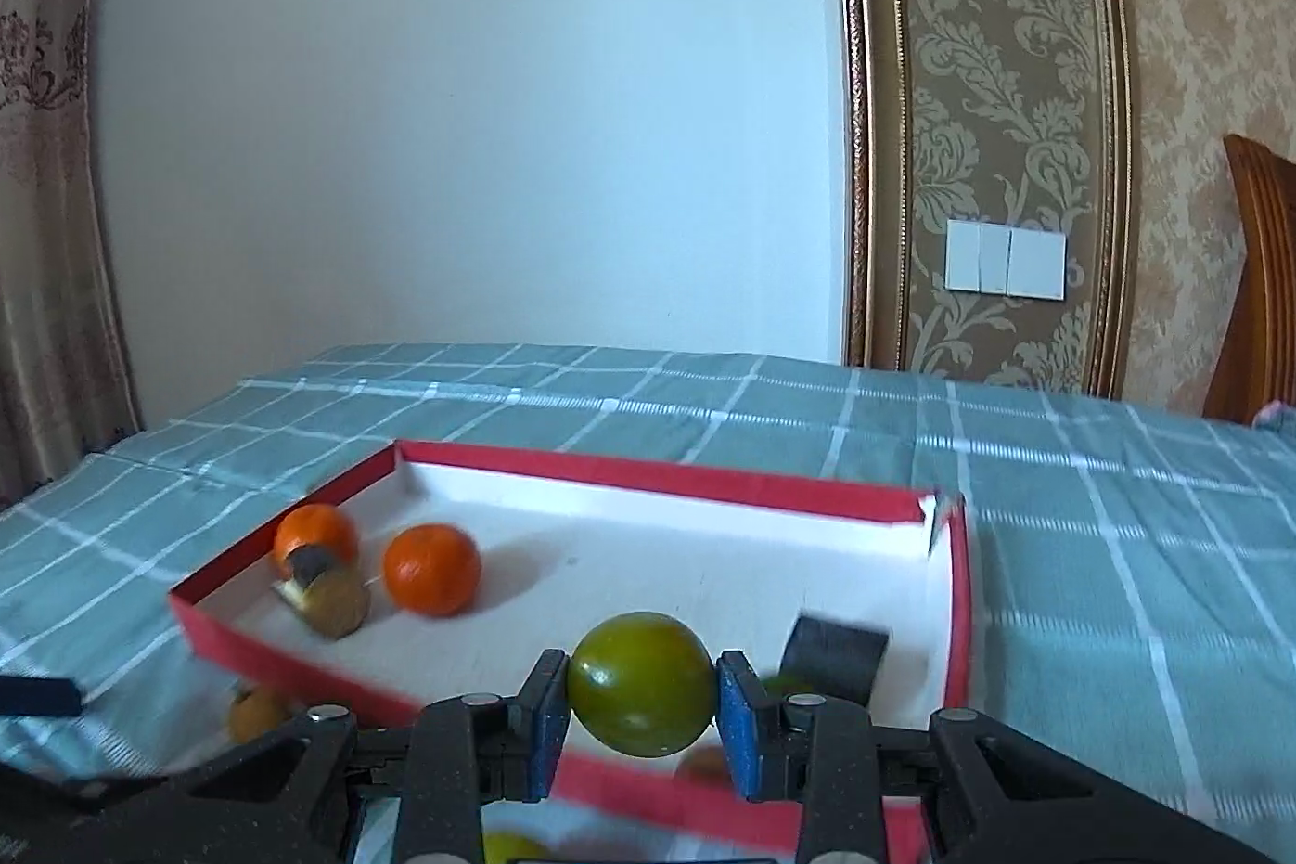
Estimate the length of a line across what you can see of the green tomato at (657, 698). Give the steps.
True size ≈ 2.9 cm
Edges: (591, 631), (696, 737)
Size in the image = √((696 − 591)² + (737 − 631)²) = 149 px
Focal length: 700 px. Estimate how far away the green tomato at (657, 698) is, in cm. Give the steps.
Depth = focal length × true size ÷ size in the image = 700 × 2.9 ÷ 149 = 13.6 cm
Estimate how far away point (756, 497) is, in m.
0.342
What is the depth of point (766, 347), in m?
0.928
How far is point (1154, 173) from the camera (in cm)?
71.2
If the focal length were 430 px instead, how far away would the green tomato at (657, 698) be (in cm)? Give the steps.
Depth = focal length × true size ÷ size in the image = 430 × 2.9 ÷ 149 = 8.4 cm
